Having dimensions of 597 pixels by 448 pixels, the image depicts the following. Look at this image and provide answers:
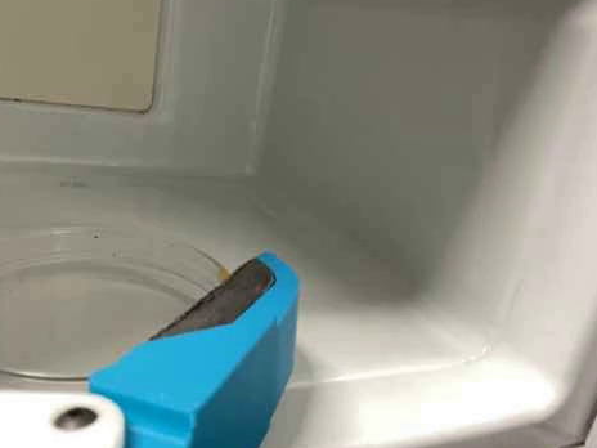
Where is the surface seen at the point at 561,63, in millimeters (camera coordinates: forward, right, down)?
(219, 95, -58)

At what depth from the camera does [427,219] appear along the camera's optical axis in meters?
0.28

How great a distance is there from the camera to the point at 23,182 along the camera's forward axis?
0.34 meters

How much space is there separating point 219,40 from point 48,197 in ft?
0.50

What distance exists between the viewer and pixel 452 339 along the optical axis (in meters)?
0.25

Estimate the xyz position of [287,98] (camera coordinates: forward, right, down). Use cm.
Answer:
(39.5, -0.8, -8.6)

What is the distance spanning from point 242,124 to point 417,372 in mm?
242

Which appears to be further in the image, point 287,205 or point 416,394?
point 287,205

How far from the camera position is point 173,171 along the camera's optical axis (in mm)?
404

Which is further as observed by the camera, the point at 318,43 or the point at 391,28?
the point at 318,43

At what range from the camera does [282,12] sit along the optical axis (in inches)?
15.53

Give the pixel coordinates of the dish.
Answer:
(67, 310)

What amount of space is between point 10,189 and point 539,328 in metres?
0.28

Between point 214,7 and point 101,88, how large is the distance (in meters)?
0.09

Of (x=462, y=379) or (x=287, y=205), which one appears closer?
(x=462, y=379)

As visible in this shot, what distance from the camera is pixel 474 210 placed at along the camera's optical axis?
254mm

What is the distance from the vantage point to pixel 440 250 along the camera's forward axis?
271 millimetres

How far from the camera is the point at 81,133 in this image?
14.53 inches
